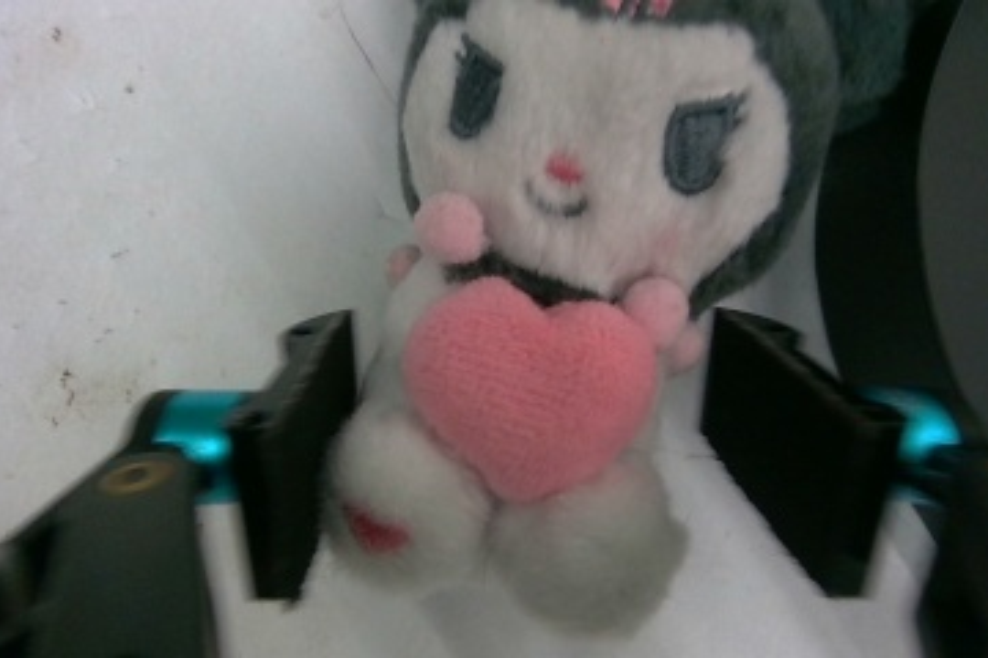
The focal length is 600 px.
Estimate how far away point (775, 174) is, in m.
0.071
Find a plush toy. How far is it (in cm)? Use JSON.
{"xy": [616, 124], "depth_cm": 6.9}
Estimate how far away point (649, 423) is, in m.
0.066
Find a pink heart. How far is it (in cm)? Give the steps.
Location: (528, 376)
Edges: (453, 295), (614, 456)
Apparent size = √((614 - 453)² + (456 - 295)²) = 228 px
Actual size ≈ 2.6 cm
Depth = focal length × actual size / apparent size = 600 × 2.6 / 228 = 6.8 cm
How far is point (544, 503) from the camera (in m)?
0.069
